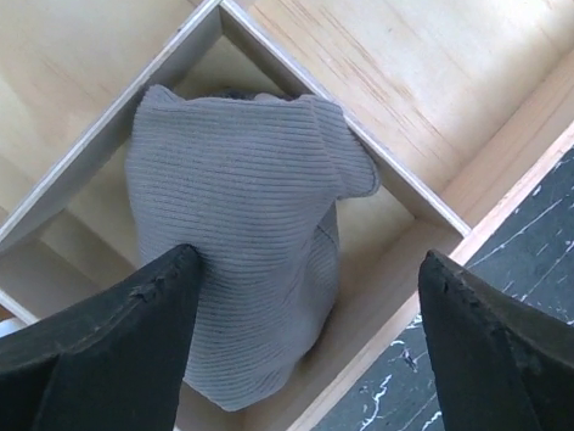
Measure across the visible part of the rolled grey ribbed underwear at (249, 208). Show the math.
Real size ≈ 9.5 cm
Edge pixels: (237, 409), (257, 94)
Apparent size = √((257 - 237)² + (409 - 94)²) = 316 px
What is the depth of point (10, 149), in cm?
19.3
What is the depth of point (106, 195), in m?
0.199
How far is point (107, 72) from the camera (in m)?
0.194
